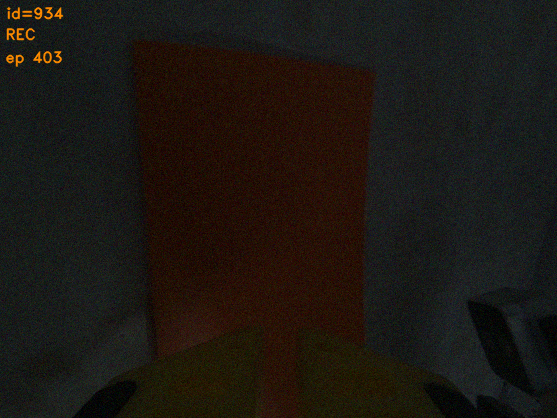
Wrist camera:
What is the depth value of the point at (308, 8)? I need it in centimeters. 11.4 centimetres
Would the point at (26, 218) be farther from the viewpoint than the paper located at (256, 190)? No
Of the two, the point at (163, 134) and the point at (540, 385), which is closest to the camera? The point at (163, 134)
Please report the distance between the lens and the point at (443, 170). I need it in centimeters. 21.3 centimetres
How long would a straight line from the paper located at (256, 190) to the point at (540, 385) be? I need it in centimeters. 15.4 centimetres
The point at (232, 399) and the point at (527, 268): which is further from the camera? The point at (527, 268)
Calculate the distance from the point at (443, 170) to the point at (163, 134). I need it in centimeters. 17.5 centimetres
